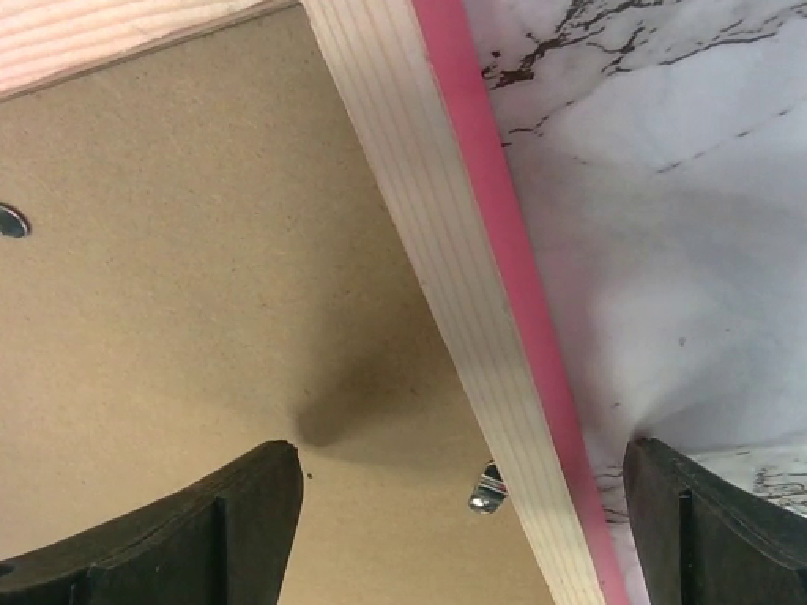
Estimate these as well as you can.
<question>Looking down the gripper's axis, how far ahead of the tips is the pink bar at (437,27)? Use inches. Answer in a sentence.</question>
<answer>Along where the gripper points, the separation between its tips and the pink bar at (437,27) is 0.5 inches.</answer>
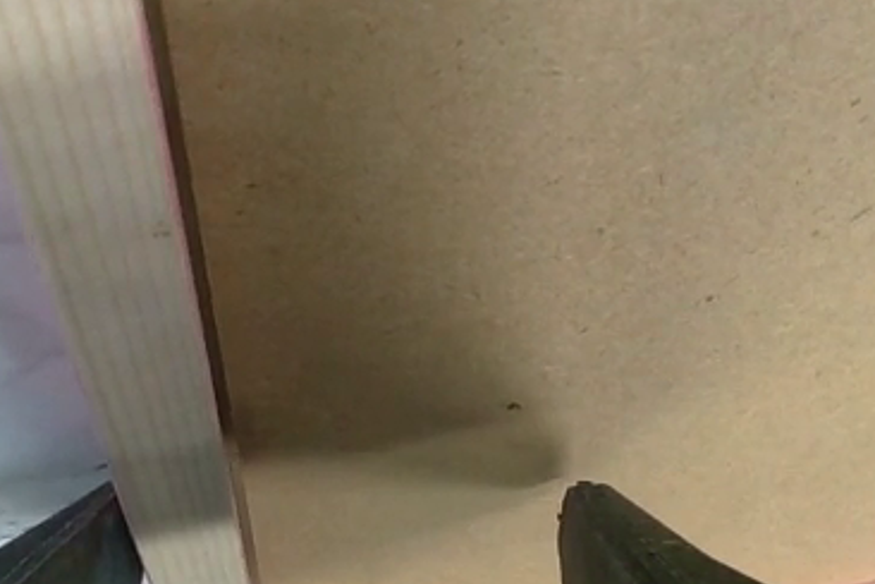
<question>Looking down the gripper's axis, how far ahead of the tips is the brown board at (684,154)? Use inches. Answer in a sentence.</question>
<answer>Along where the gripper points, the separation between its tips and the brown board at (684,154) is 0.8 inches.</answer>
